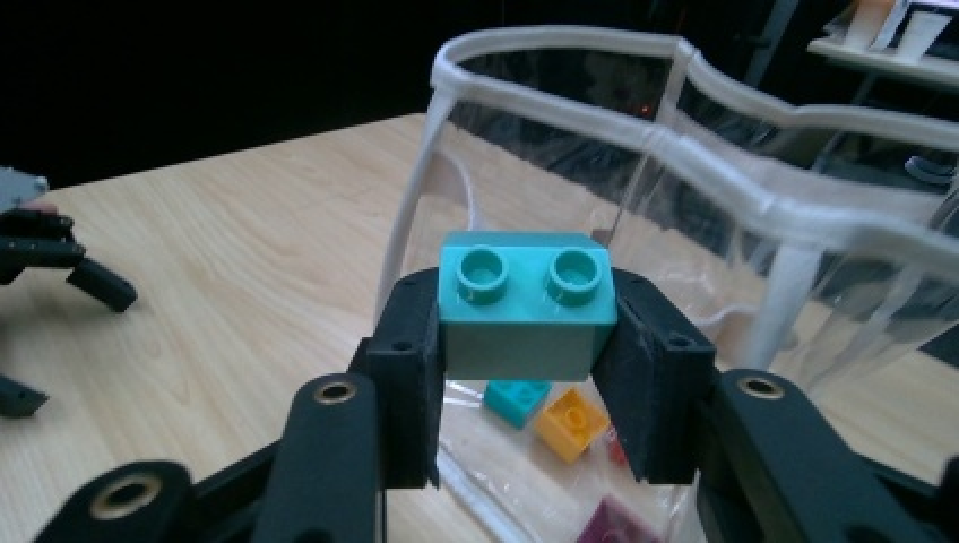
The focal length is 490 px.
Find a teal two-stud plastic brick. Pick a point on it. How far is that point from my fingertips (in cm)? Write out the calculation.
Where the fingertips would meet: at (517, 300), depth ~ 11.2 cm
Teal two-stud plastic brick: at (525, 306), depth ~ 9.0 cm
Forward = object depth - fingertip depth = 9.0 - 11.2 = -2.2 cm
Right of the fingertips ~ 0.0 cm
Down from the fingertips ~ 0.0 cm
Straight-line distance = sqrt(forward**2 + right**2 + down**2) = sqrt((-2.2)**2 + 0.0**2 + 0.0**2) = 2.2 cm
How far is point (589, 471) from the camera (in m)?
0.294
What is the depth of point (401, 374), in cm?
7.2
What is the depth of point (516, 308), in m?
0.090
